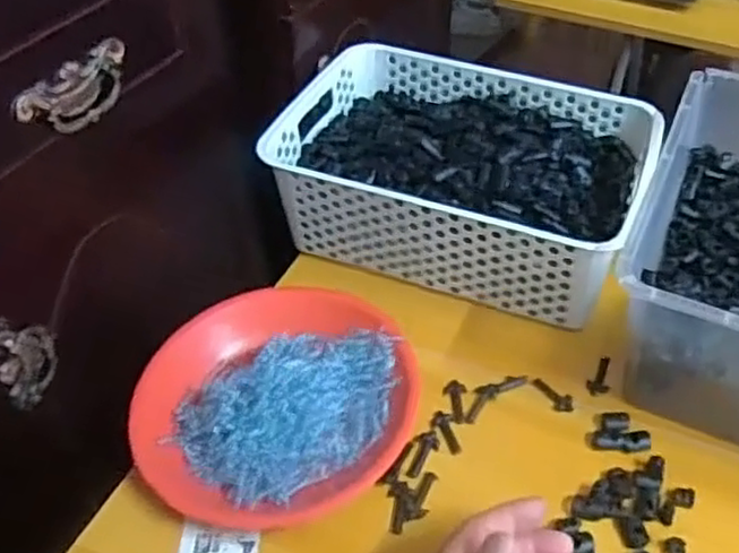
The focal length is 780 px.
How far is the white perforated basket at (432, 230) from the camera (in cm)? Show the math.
Edges: (263, 131), (629, 232)
Actual span ≈ 34.3 cm
Span in the image = √((629 − 263)² + (232 − 131)²) = 380 px
Depth = focal length × actual span / span in the image = 780 × 34.3 / 380 = 70.4 cm
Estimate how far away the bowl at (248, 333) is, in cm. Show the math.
Edges: (130, 409), (418, 409)
Actual span ≈ 20.5 cm
Span in the image = 418 − 130 = 288 px
Depth = focal length × actual span / span in the image = 780 × 20.5 / 288 = 55.5 cm
